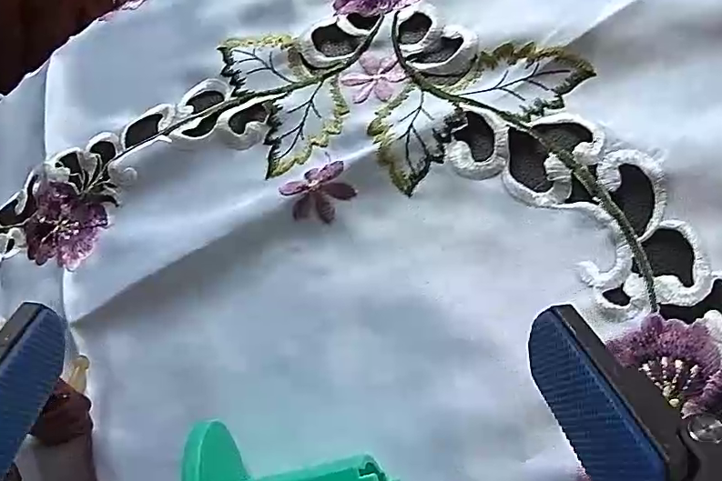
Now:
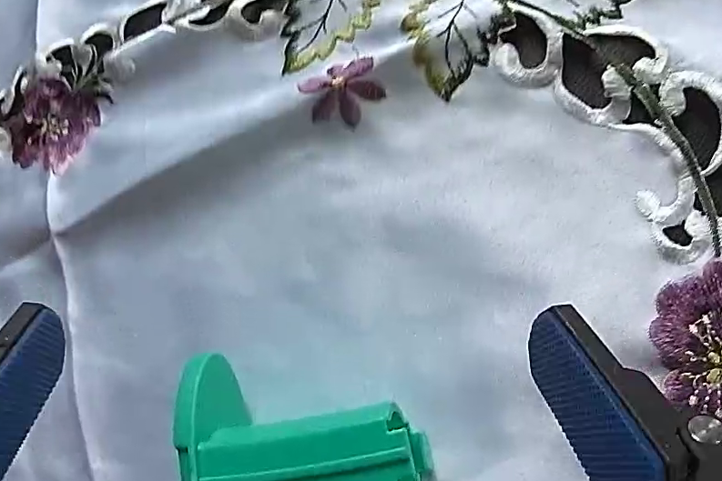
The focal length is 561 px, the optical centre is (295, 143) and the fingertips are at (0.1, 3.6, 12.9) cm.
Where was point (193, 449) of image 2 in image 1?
out of view
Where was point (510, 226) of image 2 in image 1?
[466, 300]
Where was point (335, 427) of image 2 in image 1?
[321, 474]
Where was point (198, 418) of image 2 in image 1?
[202, 474]
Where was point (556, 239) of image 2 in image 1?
[508, 308]
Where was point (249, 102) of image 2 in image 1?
[238, 204]
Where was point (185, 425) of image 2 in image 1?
[191, 480]
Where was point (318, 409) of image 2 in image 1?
[305, 463]
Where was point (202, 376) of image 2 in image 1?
[205, 439]
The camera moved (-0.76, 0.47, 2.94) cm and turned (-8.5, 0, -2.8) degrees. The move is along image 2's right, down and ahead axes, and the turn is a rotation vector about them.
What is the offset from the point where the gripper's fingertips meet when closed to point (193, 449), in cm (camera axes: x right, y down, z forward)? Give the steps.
Same point in image 1: out of view, so can't triangulate
Depth by eye ≈ 12.6 cm
Right of the camera ≈ -2.6 cm
Down from the camera ≈ 7.8 cm
Offset = (right, down, depth) - fingertips = (-2.6, 7.8, 12.6) - (0.1, 3.6, 12.9) = (-2.7, 4.2, -0.3) cm
Would the fingertips close on that exact spot? no
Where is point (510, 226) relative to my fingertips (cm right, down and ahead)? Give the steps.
Same point in image 1: (466, 300)
Lens distortion: small
Corrected for the turn = (466, 300) rotated by (8.5, 0, 2.8) degrees = (455, 221)
Shift in x = 455 - 510 = -55 px
Pixels from centre = 455 - 295 = 160 px
Depth = (focal length × move right - pixels from centre × move ahead) / shift = (561 × (-0.76) - 160 × 2.94) / (-55) = (-426.36 - 470.4) / (-55) = -896.76 / (-55) = 16.3 cm
Right of the camera ≈ 6.6 cm
Down from the camera ≈ 2.6 cm
Offset = (right, down, depth) - fingertips = (6.6, 2.6, 16.3) - (0.1, 3.6, 12.9) = (6.5, -1.0, 3.4) cm
Would the fingertips close on that exact spot? no
